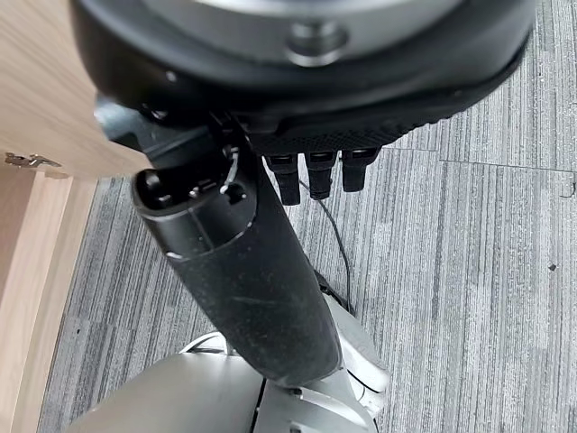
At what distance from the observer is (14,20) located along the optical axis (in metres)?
0.23

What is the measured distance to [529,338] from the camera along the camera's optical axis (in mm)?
503

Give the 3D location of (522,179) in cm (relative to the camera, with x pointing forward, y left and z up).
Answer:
(55.3, -48.4, 9.1)

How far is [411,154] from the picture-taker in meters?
0.59

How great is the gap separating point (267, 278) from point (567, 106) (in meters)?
0.83

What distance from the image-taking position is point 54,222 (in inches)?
23.18

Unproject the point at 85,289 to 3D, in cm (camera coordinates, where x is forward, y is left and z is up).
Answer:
(62.3, 46.4, -14.9)

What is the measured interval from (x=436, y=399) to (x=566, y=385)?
239 millimetres

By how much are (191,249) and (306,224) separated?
0.53m

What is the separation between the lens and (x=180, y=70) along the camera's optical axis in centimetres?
4.2

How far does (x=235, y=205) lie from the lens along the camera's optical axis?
0.213ft

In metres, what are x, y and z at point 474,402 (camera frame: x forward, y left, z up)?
(0.496, -0.348, -0.330)

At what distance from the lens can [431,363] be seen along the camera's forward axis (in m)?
0.52

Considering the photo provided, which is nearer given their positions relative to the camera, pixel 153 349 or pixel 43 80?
pixel 43 80

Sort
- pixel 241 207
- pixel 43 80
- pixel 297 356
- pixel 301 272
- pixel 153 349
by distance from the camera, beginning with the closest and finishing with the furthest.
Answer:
pixel 241 207
pixel 301 272
pixel 297 356
pixel 43 80
pixel 153 349

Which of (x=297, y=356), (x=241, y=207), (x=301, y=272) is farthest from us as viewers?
(x=297, y=356)

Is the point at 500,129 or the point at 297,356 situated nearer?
the point at 297,356

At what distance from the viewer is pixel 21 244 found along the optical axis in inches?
23.05

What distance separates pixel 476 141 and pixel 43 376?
3.527 ft

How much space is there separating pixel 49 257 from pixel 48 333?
16.9 cm

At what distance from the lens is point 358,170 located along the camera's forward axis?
12.2 cm

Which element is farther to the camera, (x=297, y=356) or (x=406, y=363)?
(x=406, y=363)

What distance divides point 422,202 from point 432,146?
0.419ft
